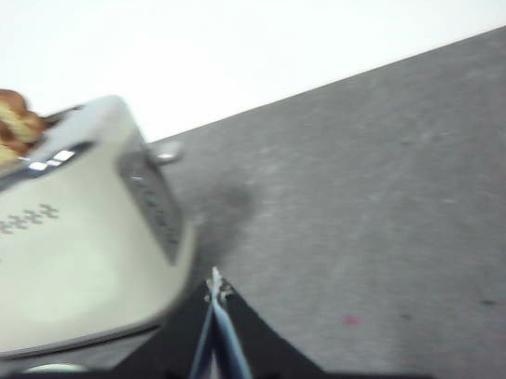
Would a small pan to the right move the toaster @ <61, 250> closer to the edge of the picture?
yes
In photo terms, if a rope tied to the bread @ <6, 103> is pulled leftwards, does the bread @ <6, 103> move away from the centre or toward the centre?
away from the centre
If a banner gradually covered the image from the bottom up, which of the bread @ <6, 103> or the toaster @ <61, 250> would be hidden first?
the toaster
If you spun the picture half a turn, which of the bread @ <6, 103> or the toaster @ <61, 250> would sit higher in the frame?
the toaster
